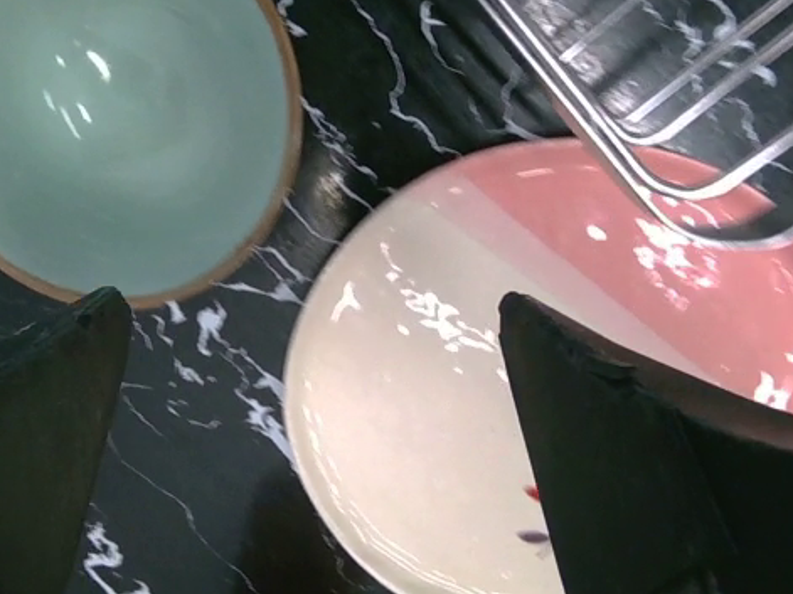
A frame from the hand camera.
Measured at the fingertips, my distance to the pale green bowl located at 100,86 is 5 in.
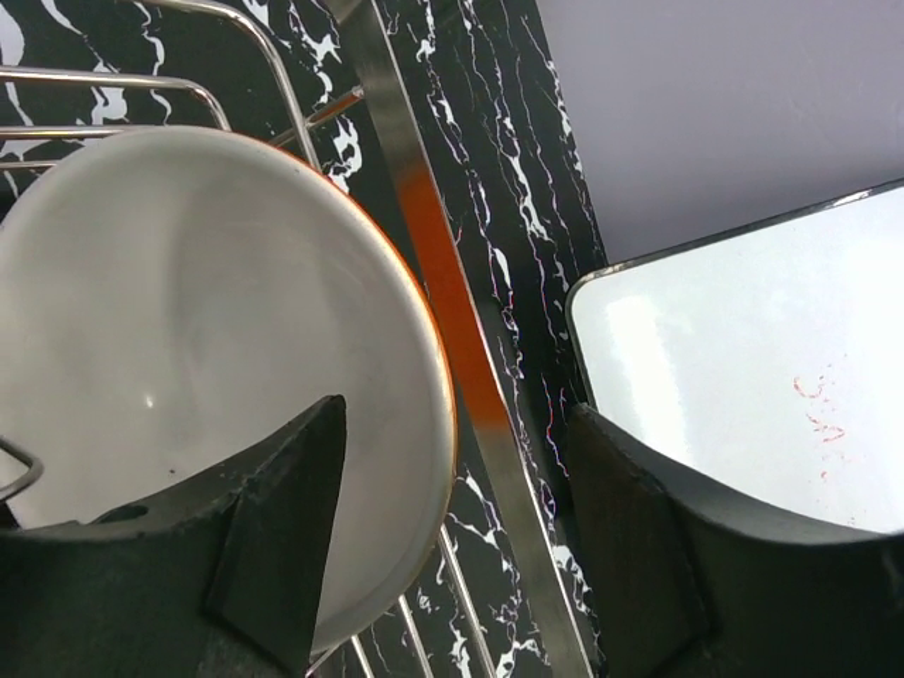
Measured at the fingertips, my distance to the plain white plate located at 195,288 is 3 in.
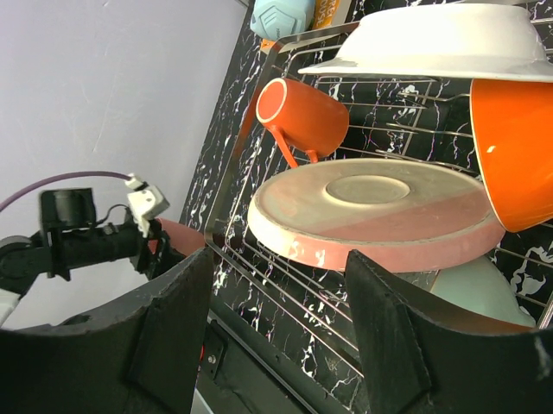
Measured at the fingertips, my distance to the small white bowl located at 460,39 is 7 in.
